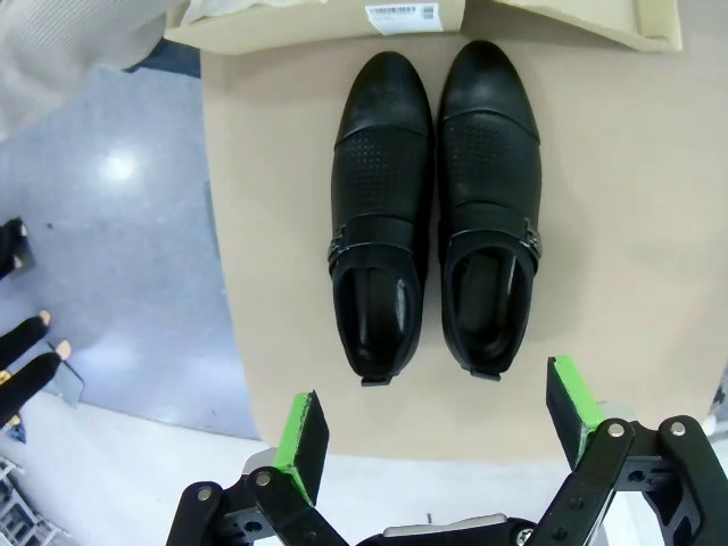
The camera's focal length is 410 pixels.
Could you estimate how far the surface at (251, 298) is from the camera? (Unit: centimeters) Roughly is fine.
43 cm
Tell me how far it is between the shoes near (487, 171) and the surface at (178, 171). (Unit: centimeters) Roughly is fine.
135 cm
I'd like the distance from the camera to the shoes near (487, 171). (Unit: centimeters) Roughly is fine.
29 cm
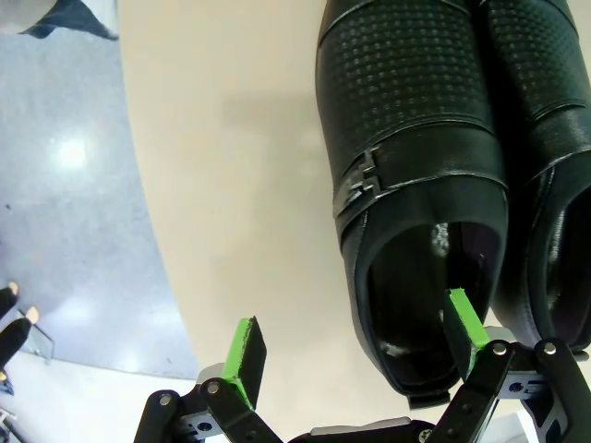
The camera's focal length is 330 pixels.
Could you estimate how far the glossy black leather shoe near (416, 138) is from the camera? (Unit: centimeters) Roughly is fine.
12 cm
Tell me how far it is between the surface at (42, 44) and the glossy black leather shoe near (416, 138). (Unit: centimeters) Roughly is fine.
164 cm
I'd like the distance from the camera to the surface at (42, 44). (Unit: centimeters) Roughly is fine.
99 cm
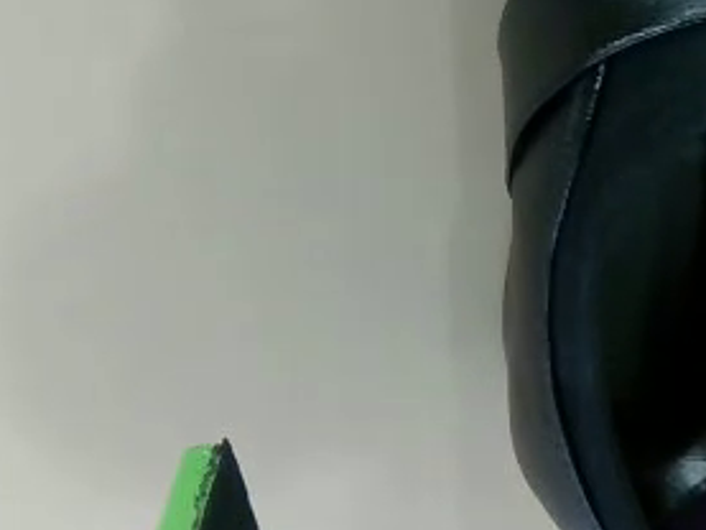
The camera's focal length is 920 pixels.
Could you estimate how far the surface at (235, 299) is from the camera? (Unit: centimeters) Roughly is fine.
24 cm
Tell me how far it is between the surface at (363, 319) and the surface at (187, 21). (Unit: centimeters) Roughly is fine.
9 cm
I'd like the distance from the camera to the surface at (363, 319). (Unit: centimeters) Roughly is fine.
25 cm
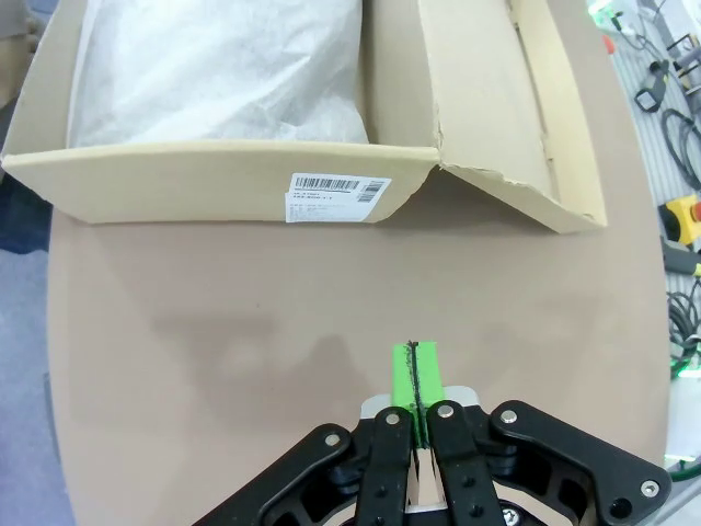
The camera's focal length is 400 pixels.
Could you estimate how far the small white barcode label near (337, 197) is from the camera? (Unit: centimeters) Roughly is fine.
22 cm
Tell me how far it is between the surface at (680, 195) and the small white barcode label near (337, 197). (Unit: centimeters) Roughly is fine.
75 cm
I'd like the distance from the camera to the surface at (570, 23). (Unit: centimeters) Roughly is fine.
39 cm
